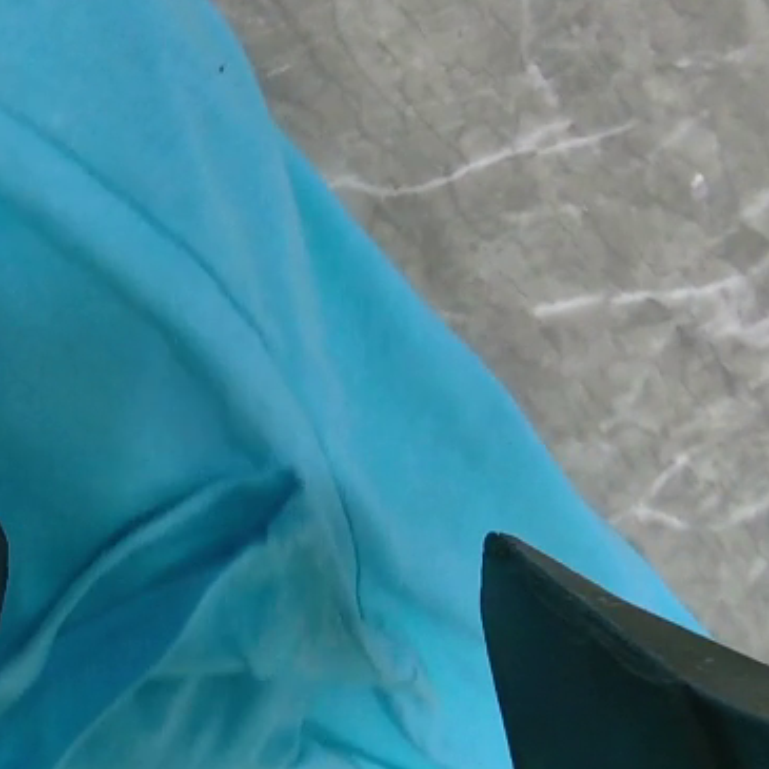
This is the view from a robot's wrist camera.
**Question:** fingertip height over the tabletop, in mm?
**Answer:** I'd estimate 54 millimetres.

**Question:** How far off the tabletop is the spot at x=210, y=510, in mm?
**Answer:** It's 20 millimetres up.

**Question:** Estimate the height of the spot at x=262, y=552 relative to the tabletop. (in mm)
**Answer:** It's 23 millimetres up.

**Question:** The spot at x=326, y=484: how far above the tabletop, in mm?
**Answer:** It's 20 millimetres up.

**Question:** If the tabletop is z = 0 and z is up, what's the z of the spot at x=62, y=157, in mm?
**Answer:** Its height is 20 millimetres.

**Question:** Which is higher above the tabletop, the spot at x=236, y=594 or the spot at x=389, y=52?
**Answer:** It's the spot at x=236, y=594.

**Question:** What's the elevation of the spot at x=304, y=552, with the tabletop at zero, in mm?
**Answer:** Its height is 22 millimetres.

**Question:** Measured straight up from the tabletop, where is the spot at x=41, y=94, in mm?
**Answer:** It's 19 millimetres up.

